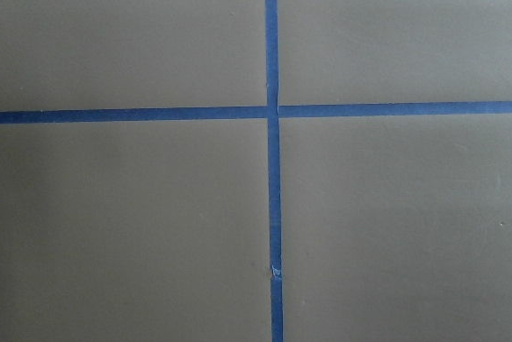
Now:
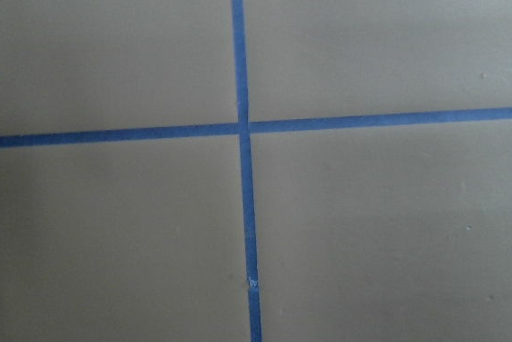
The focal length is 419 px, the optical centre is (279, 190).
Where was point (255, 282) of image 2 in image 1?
[278, 271]
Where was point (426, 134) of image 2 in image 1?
[463, 124]
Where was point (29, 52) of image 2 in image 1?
[51, 24]
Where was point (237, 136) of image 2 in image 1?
[265, 120]
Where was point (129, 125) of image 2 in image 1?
[153, 105]
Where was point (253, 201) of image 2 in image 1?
[280, 188]
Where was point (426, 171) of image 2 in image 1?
[461, 163]
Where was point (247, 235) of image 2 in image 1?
[272, 223]
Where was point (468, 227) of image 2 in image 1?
[500, 223]
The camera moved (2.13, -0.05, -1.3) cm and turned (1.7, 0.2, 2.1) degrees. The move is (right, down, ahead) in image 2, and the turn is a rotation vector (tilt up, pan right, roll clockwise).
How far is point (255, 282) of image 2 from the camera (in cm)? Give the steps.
Same point in image 1: (278, 271)
Lens distortion: small
Without the rotation = (278, 271) rotated by (-1.7, -0.2, -2.1) degrees = (280, 284)
Parallax in x = 280 - 255 = 25 px
Pixels from centre = 280 - 279 = 1 px
Depth = (focal length * move right - pixels from centre * move ahead) / parallax = (419 * 2.13 - 1 * (-1.3)) / 25 = (892.47 - (-1.3)) / 25 = 893.77 / 25 = 35.8 cm
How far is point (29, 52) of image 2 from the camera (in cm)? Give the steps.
Same point in image 1: (51, 24)
Lens distortion: small
Without the rotation = (51, 24) rotated by (-1.7, -0.2, -2.1) degrees = (46, 46)
Parallax in x = 46 - 29 = 17 px
Pixels from centre = 46 - 279 = -233 px
Depth = (focal length * move right - pixels from centre * move ahead) / parallax = (419 * 2.13 - (-233) * (-1.3)) / 17 = (892.47 - 302.9) / 17 = 589.57 / 17 = 34.7 cm
